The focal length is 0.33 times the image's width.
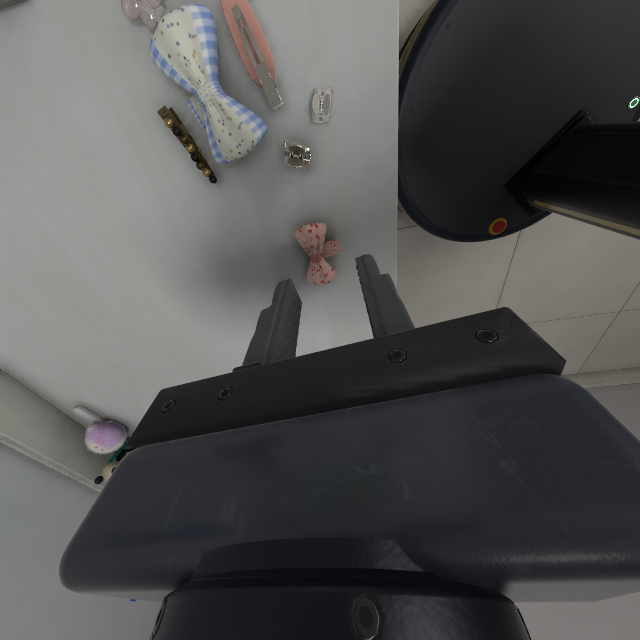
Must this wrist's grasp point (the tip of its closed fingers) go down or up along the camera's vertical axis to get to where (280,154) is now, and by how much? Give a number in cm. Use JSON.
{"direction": "up", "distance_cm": 10.2}

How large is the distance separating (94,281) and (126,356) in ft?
0.37

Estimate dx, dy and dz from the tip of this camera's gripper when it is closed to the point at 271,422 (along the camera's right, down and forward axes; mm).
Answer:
(-17, 50, -94)

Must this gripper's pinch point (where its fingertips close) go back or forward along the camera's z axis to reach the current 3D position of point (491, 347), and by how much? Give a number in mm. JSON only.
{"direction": "back", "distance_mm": 100}

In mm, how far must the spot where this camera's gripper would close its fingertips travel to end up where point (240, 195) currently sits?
116

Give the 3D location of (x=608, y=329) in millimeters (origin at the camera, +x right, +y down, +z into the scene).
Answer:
(1513, 50, 1257)

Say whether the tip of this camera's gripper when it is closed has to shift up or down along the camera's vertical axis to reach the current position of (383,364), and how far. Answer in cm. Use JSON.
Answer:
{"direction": "down", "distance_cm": 3.6}

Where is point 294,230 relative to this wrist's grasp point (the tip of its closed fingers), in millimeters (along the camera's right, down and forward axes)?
(-26, -51, 50)

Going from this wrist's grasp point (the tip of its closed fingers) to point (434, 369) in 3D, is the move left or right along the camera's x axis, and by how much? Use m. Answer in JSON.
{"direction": "right", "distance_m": 0.022}

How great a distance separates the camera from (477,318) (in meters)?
0.06

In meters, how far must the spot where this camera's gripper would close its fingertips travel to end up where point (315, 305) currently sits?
0.11

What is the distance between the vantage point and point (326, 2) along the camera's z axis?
13.9 cm

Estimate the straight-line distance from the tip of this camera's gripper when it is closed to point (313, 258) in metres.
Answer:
0.06

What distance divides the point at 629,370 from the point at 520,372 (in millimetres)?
2271

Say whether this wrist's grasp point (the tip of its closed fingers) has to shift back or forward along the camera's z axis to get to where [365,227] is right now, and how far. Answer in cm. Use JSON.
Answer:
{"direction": "forward", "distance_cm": 6.1}

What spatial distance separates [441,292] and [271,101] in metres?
1.14

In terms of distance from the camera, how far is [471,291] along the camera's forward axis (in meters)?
1.12

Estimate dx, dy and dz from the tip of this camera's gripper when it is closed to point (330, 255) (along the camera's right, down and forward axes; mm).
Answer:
(6, -36, 72)

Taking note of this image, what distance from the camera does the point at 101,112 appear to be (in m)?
0.17

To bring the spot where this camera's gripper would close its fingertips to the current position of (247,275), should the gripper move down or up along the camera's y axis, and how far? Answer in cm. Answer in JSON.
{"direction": "up", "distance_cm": 2.1}
